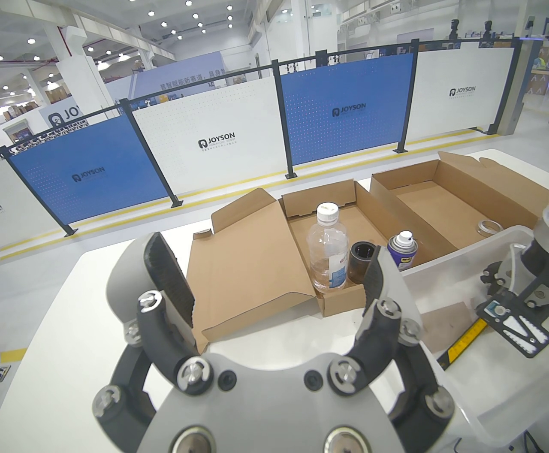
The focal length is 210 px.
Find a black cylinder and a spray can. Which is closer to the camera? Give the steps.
Black cylinder: at (361, 250), depth ≈ 38.2 cm
Spray can: at (403, 246), depth ≈ 32.3 cm
Compare the depths: 32.3 < 38.2
Answer: spray can
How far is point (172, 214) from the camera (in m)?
2.33
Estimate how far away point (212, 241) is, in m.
0.56
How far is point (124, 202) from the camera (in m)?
2.44
